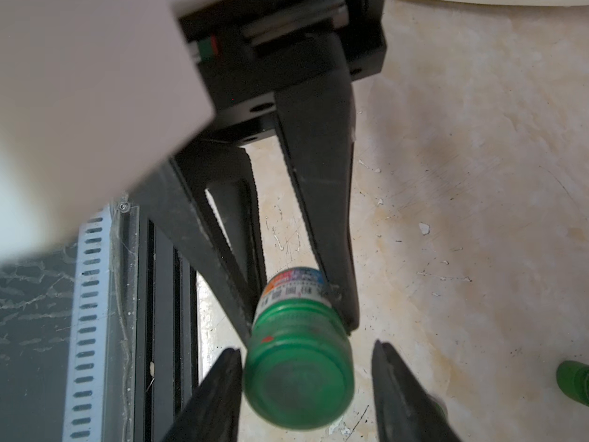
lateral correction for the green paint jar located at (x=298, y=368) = 0.1 in to the left
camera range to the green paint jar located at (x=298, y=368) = 3.5 in
